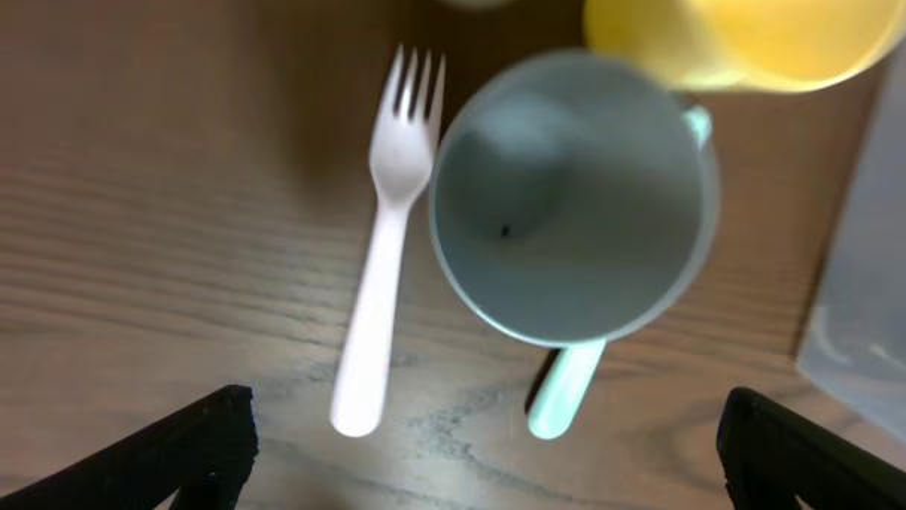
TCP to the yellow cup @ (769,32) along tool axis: 95 millimetres
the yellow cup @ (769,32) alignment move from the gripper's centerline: 92 millimetres to the right; 65 millimetres up
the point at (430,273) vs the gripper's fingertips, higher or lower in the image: higher
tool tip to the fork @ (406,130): 126 millimetres
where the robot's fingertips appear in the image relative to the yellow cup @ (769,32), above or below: below
